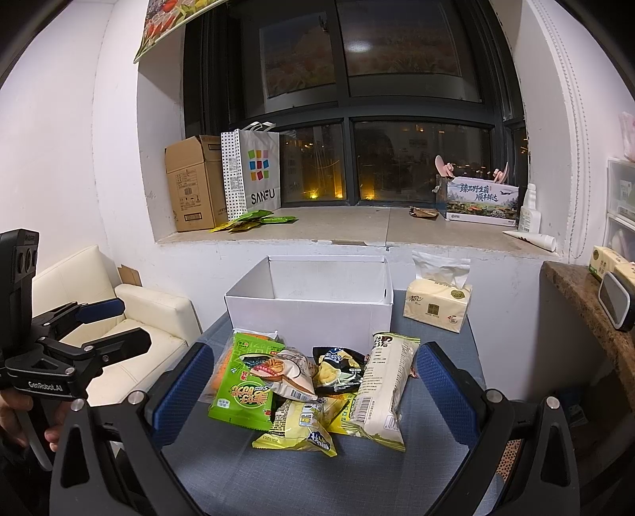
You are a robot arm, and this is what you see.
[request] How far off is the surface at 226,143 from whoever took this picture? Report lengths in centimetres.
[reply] 82.9 cm
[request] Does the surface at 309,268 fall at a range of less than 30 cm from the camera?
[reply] no
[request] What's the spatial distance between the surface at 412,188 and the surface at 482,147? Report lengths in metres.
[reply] 0.409 m
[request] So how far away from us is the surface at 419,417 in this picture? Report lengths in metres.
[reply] 0.273 m
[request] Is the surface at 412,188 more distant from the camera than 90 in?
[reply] no
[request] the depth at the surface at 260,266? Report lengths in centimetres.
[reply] 54.1 cm
